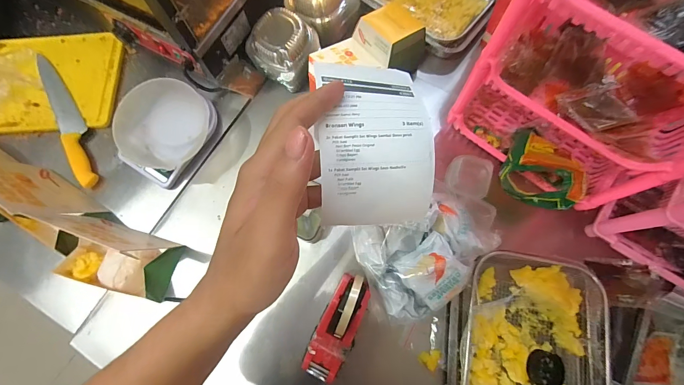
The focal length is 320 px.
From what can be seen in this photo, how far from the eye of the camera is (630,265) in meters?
0.56

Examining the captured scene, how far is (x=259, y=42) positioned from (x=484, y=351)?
68.1 centimetres

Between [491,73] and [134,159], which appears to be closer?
[491,73]

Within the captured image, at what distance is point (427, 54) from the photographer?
71.1cm

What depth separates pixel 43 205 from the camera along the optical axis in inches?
20.98

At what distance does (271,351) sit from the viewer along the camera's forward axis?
55.9cm

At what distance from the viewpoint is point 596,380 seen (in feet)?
1.64

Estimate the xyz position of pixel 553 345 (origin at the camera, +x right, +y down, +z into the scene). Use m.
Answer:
(0.357, 0.257, 0.540)

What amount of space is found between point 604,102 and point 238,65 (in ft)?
2.16

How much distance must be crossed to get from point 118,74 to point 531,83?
0.83m

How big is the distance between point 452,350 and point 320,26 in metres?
0.68

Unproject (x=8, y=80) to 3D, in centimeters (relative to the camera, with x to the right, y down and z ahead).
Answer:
(-71.8, -24.1, 68.9)

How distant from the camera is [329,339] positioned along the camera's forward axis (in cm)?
50.5

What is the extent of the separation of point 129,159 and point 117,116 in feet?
0.27

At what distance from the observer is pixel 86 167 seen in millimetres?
645

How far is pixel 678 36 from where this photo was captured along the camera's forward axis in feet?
1.11

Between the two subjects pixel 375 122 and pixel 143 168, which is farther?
pixel 143 168

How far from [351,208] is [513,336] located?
47.7cm

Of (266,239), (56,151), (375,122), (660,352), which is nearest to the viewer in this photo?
(266,239)

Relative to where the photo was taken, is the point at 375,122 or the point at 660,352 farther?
the point at 660,352

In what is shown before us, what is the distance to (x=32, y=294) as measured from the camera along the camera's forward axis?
618 millimetres

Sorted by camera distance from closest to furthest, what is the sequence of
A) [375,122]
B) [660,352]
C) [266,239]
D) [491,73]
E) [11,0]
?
[266,239], [375,122], [491,73], [660,352], [11,0]

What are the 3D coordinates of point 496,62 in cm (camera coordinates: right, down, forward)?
(21.8, -18.4, 45.4)
